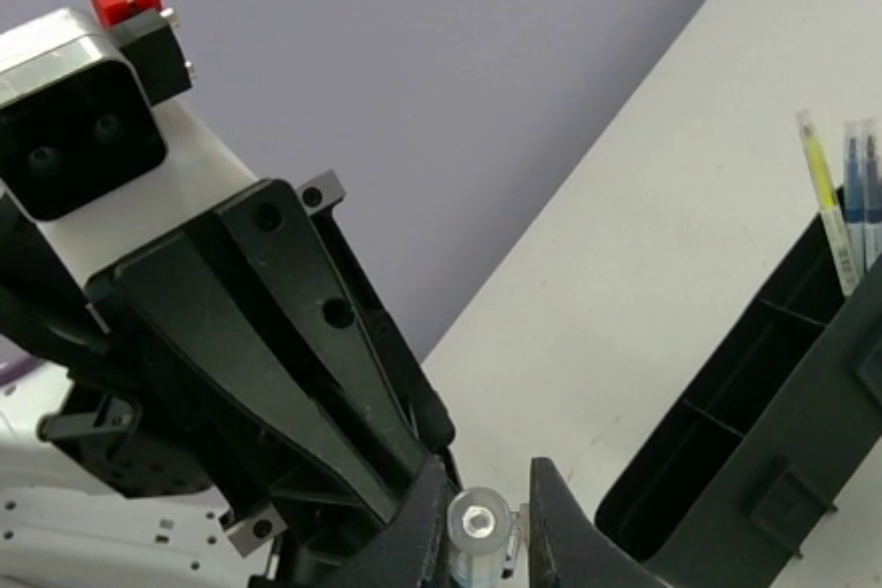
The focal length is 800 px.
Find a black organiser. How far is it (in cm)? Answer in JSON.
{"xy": [721, 496], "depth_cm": 39.1}
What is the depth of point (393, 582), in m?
0.088
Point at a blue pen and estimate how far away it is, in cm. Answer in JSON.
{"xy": [874, 188], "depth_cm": 40.8}
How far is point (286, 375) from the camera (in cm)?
20.2
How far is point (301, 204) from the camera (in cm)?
21.5
